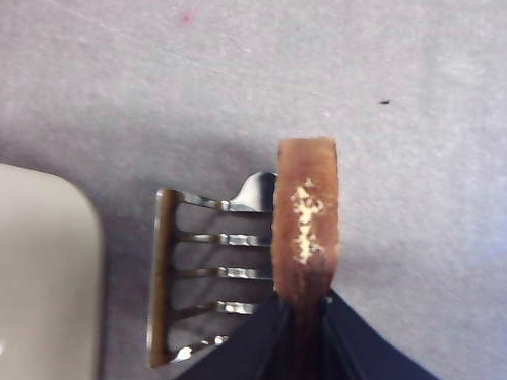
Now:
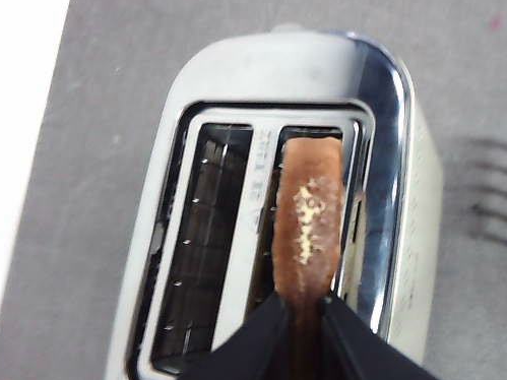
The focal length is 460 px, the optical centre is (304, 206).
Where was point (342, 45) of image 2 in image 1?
out of view
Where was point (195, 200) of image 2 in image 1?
out of view
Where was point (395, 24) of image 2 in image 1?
[62, 12]
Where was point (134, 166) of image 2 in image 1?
out of view
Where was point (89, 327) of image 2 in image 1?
out of view
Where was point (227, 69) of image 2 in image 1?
out of view
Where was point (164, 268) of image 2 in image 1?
out of view
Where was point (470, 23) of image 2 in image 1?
[156, 17]
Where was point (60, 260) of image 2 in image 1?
out of view
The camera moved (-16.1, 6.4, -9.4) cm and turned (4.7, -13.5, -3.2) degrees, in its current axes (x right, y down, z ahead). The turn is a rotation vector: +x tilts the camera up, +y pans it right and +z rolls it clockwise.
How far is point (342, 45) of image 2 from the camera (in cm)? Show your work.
Same point in image 1: out of view, so can't triangulate
Depth by eye ≈ 24.7 cm
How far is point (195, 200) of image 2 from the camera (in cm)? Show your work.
Same point in image 1: out of view, so can't triangulate
Depth by eye ≈ 28.2 cm
